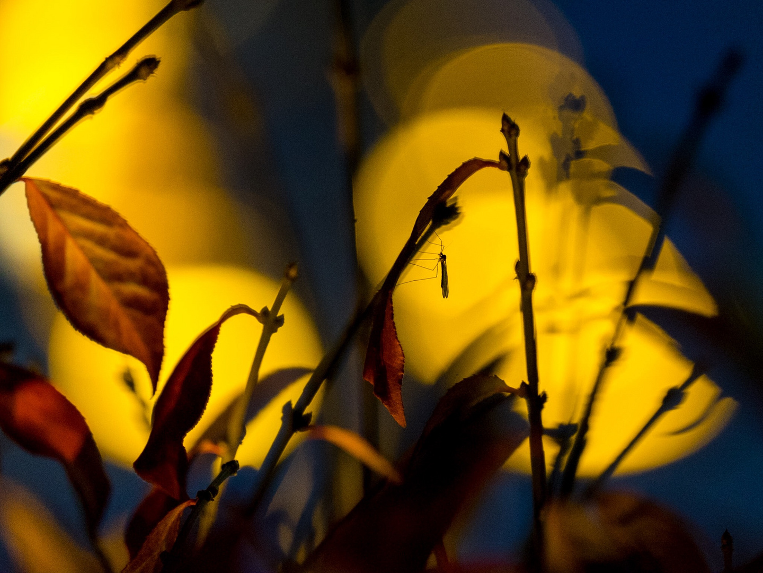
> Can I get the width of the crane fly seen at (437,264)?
The width of the crane fly seen at (437,264) is 0.4 inches.
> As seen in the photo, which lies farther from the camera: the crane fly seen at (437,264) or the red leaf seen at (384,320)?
Ranking the crane fly seen at (437,264) and the red leaf seen at (384,320) by depth, the farther comes out as the crane fly.
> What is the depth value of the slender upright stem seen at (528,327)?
The slender upright stem seen at (528,327) sits 4.4 inches from the camera.
